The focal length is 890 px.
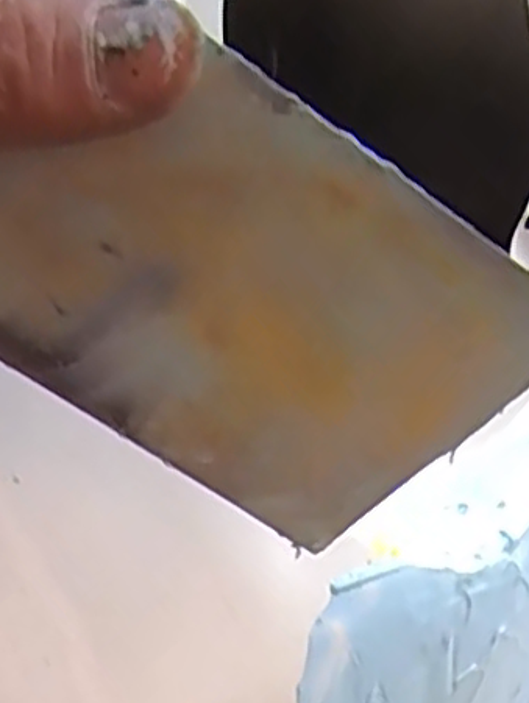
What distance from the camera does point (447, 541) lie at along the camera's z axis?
0.314m

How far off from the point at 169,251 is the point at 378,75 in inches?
40.67

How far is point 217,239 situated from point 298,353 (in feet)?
0.092

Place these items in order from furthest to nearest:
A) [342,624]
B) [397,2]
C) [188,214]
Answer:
[397,2] > [342,624] > [188,214]

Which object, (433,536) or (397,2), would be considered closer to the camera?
(433,536)

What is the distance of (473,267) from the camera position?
18.0 centimetres

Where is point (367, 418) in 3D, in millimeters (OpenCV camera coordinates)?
(22, 14, 186)

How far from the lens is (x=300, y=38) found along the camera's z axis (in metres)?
1.096

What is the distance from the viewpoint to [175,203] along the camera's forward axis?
174mm

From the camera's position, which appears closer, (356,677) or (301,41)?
(356,677)

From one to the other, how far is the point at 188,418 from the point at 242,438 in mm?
12

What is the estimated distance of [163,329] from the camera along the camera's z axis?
180mm

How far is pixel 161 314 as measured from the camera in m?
0.179

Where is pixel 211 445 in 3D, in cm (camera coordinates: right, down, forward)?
(-1.1, 2.0, 18.6)

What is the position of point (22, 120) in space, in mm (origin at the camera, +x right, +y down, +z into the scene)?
(-39, -37, 147)

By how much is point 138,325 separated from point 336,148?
51 millimetres

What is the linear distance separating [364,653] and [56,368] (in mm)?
156

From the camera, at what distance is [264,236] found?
0.577ft

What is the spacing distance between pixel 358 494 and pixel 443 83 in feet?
3.494

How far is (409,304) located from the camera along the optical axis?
18.1 centimetres

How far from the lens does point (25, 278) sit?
175mm

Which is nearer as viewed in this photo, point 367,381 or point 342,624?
point 367,381

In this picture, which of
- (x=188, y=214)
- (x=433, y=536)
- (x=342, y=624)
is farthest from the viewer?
(x=433, y=536)
